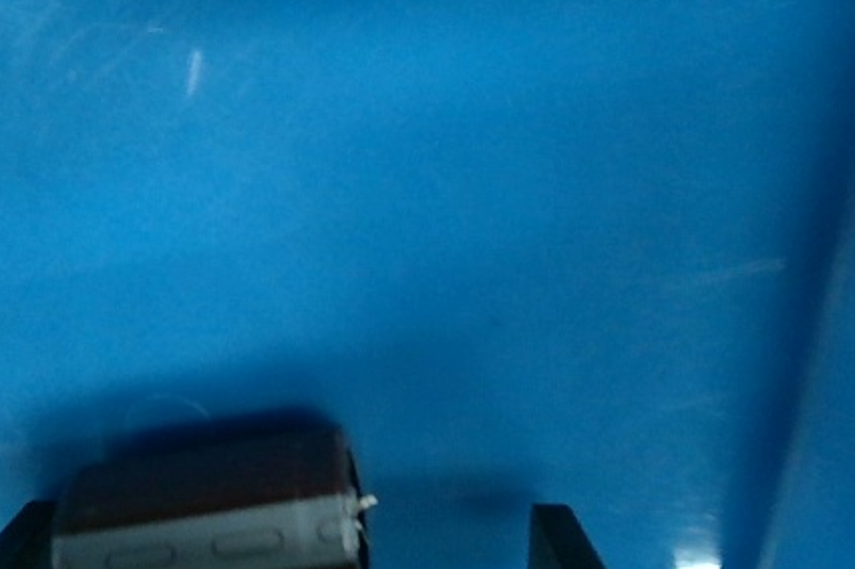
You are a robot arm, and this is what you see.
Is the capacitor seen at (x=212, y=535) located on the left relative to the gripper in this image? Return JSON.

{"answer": true}

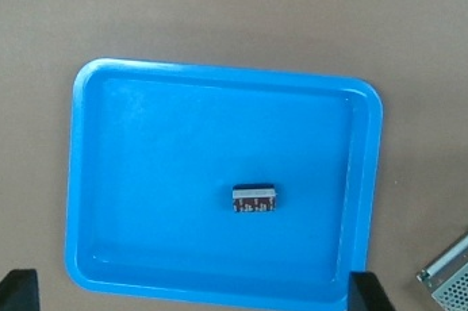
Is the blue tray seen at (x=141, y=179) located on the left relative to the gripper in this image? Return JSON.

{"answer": true}

